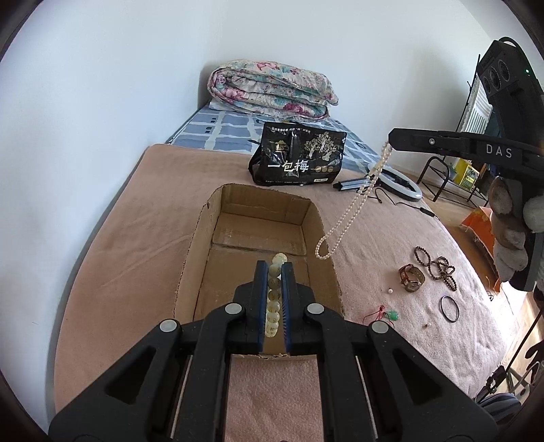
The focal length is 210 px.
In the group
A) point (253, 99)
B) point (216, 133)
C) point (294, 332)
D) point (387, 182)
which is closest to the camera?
point (294, 332)

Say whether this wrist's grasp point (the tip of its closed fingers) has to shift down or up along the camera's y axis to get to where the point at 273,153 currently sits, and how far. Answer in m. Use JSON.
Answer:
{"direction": "up", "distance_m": 0.170}

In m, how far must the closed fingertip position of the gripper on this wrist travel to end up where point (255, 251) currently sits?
0.197

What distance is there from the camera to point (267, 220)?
15.34 inches

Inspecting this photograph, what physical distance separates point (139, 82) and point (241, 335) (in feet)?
1.783

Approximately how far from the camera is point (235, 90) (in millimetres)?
968

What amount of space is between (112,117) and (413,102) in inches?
88.91

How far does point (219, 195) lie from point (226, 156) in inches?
9.62

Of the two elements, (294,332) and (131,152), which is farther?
(131,152)

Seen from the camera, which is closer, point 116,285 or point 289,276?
point 289,276

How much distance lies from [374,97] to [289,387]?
6.545 ft

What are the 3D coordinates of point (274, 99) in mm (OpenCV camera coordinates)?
(9, -638, 1048)

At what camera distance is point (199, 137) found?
0.680m

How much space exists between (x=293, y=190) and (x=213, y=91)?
81.7 cm

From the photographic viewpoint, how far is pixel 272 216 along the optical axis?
0.388 metres

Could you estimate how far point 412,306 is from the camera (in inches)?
11.66

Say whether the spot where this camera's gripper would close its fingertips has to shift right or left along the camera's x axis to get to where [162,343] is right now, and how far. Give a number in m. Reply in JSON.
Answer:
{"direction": "left", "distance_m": 0.038}

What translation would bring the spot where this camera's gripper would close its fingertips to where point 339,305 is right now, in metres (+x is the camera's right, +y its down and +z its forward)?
(0.076, 0.070, 0.084)

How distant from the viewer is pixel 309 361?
0.210m

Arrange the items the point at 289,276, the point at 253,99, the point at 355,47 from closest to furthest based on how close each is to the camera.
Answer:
the point at 289,276, the point at 253,99, the point at 355,47

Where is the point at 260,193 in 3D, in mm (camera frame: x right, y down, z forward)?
(-22, -35, 364)

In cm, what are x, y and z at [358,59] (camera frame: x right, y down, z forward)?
(70.3, -126.7, 126.0)

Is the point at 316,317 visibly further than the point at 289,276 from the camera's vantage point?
No

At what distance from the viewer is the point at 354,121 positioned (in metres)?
1.646

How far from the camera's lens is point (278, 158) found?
0.463 metres

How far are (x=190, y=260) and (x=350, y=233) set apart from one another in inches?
12.83

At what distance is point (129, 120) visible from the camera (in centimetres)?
35.7
